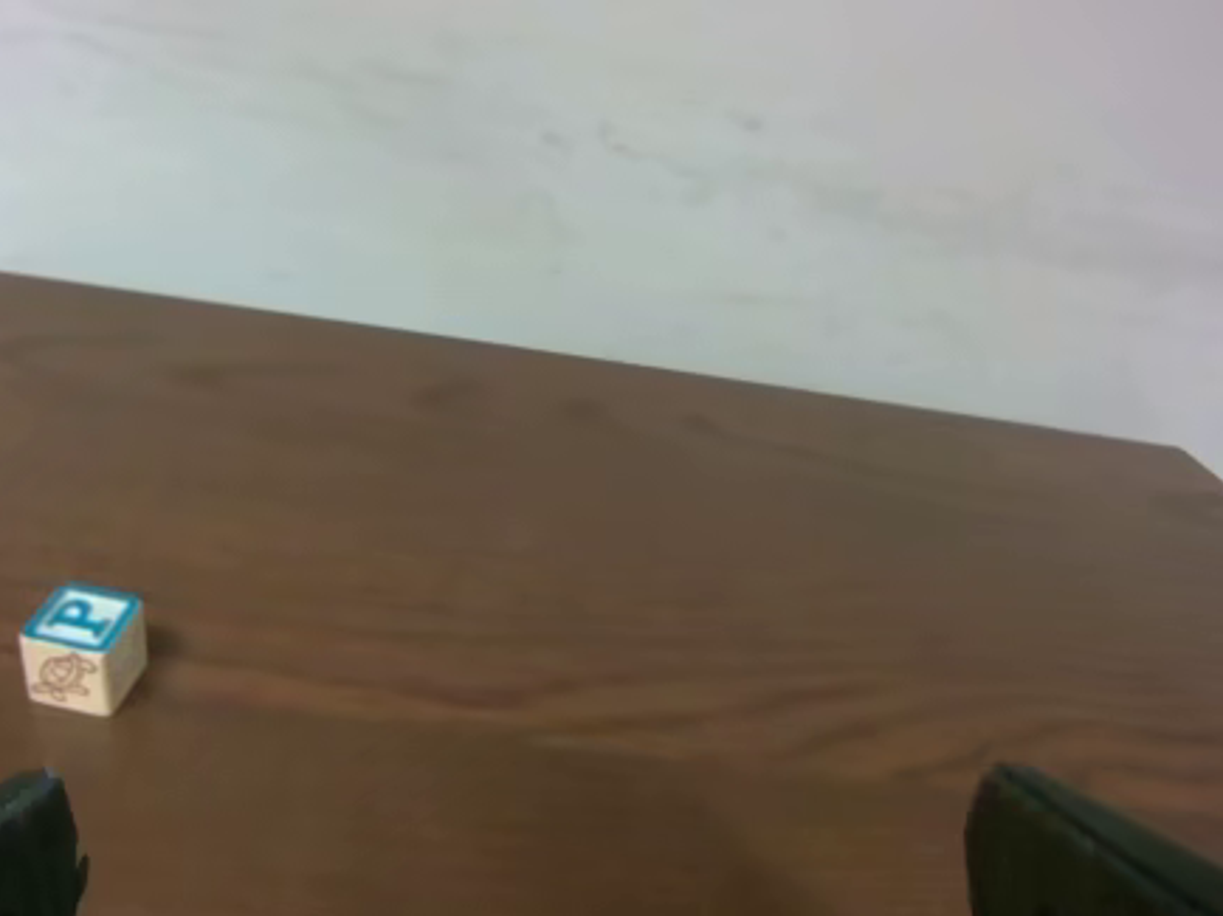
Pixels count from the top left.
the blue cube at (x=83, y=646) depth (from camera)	297 mm
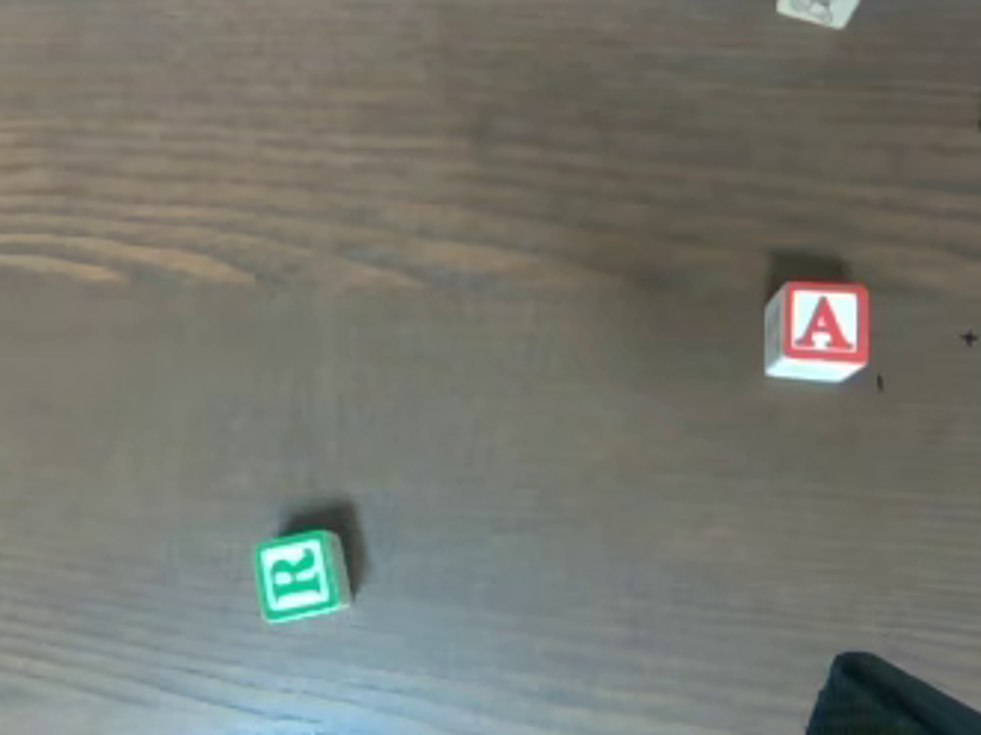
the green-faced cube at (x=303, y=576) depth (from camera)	363 mm
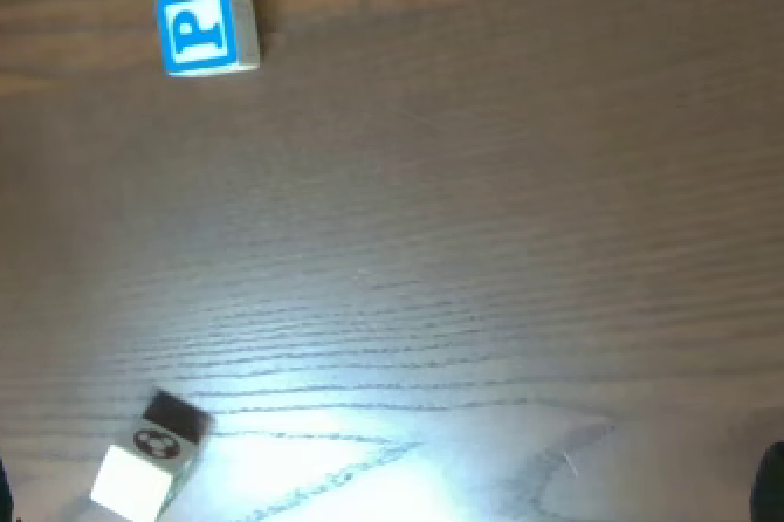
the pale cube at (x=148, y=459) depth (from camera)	326 mm
